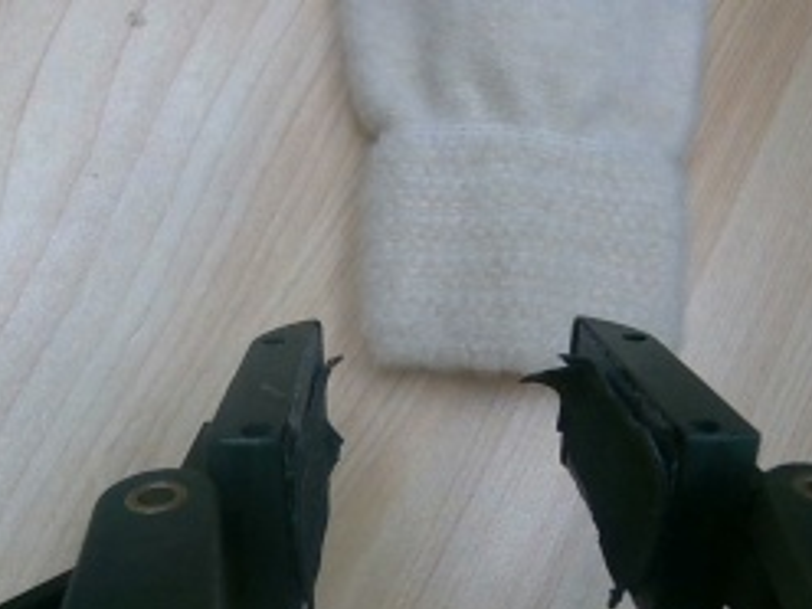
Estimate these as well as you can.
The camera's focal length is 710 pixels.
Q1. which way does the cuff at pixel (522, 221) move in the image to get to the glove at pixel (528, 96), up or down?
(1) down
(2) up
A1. (2)

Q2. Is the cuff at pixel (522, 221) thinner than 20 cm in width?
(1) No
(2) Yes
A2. (2)

